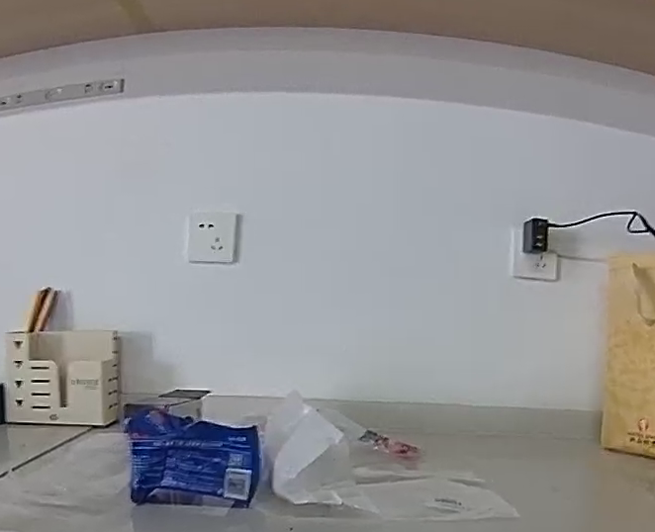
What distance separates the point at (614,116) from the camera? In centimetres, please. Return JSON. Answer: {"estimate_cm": 111.2}
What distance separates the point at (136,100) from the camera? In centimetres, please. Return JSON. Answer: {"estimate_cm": 112.2}
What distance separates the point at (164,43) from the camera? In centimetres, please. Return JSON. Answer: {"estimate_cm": 113.0}
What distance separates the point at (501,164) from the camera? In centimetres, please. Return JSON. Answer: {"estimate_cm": 110.5}
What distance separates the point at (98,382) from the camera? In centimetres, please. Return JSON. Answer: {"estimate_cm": 99.9}
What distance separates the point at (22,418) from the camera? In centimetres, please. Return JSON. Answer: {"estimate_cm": 99.2}
